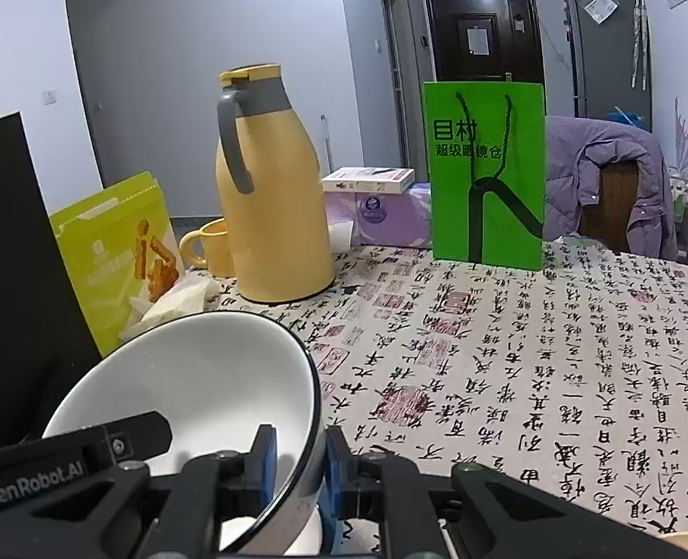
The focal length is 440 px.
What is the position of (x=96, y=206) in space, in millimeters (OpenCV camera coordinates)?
(-316, -104, 499)

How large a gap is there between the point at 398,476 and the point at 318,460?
31 mm

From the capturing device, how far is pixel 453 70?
4.436 metres

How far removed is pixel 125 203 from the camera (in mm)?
543

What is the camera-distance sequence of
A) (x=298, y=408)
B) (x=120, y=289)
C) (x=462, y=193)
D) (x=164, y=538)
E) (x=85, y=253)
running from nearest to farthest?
(x=164, y=538)
(x=298, y=408)
(x=85, y=253)
(x=120, y=289)
(x=462, y=193)

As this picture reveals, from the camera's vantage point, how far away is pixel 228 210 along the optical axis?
571 millimetres

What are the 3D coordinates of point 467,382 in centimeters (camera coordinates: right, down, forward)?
(12.3, 9.9, 41.3)

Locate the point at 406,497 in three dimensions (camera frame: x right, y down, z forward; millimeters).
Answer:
(13, 40, 74)

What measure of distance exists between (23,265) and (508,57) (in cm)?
497.0

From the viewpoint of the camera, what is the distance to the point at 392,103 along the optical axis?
3.435 metres

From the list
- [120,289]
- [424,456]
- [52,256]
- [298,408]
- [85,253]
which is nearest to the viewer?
[298,408]

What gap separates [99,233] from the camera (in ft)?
1.632

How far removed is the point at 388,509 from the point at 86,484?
0.191 feet

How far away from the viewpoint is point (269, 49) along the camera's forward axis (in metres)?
2.805

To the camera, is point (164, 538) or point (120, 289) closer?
point (164, 538)

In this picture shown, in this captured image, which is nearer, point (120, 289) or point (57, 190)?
point (120, 289)

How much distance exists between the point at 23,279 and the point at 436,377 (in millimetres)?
450

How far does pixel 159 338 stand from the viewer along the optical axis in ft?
0.541

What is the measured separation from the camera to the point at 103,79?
3386 mm

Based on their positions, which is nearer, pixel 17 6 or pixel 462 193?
pixel 462 193

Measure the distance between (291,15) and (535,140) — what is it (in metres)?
2.717

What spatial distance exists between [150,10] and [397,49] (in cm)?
224.3

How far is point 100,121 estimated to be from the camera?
11.852 ft
